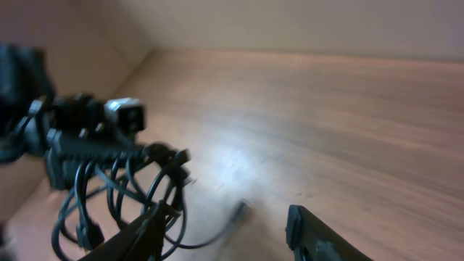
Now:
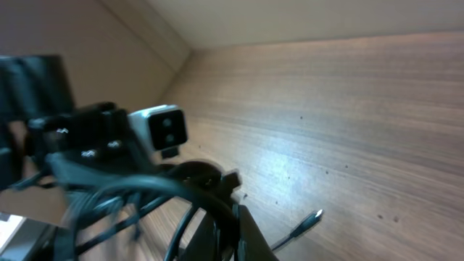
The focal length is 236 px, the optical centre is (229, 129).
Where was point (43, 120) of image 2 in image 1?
moved
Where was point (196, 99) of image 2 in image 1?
[154, 94]
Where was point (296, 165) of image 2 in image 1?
[239, 155]
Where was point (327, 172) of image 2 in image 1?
[263, 161]
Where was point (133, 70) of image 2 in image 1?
[89, 60]
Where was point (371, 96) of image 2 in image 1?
[301, 101]
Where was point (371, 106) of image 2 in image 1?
[301, 109]
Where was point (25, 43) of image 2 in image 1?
out of view
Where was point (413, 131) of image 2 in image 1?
[327, 130]
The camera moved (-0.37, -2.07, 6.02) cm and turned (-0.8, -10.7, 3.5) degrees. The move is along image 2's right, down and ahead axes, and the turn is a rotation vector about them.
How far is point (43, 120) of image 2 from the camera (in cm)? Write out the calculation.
Same point in image 1: it moved, so can't triangulate
Depth by eye ~ 18.2 cm
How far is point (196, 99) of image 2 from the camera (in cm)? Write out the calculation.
Same point in image 1: (154, 94)
Lens distortion: small
Without the rotation = (154, 94) rotated by (0.8, 10.7, -3.5) degrees = (198, 95)
Parallax in y = 95 - 99 = -4 px, too small to triangulate
Depth by eye ~ 72.7 cm
